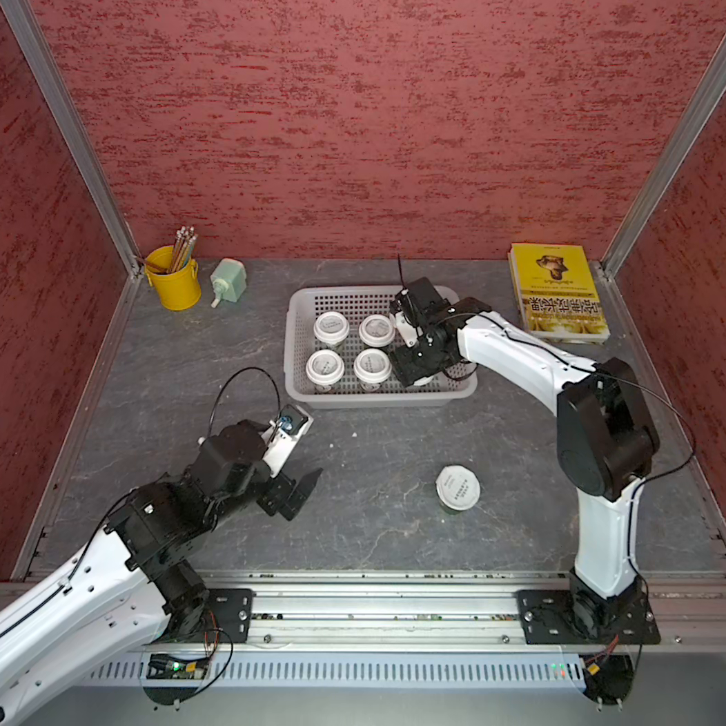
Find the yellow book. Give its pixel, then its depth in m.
(555, 288), 1.134 m
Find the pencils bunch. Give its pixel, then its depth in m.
(184, 241), 1.042 m
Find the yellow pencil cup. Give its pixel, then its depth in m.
(179, 290), 1.105 m
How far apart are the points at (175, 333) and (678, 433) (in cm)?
106.8
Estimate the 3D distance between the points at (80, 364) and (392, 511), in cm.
70.1
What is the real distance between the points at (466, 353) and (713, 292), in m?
0.580
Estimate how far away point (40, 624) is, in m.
0.455
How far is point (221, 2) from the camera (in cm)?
81.1
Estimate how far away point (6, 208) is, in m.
0.811
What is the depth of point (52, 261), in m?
0.937
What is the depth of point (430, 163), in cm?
105.5
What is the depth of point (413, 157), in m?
1.039
